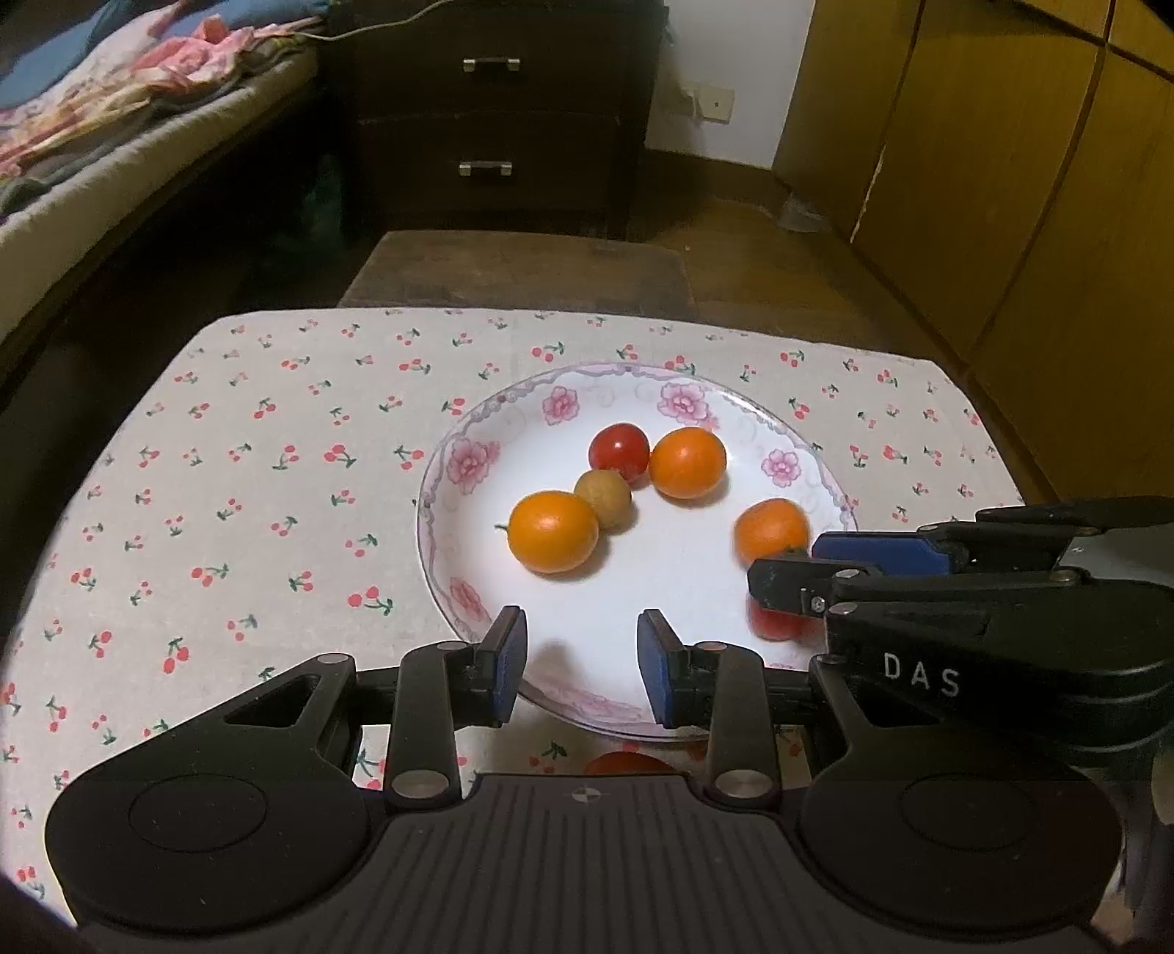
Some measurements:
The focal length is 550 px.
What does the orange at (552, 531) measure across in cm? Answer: 3.6cm
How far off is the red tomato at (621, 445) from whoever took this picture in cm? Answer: 24.9cm
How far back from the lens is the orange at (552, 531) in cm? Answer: 20.9cm
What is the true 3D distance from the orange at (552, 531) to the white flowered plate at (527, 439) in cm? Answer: 6.9cm
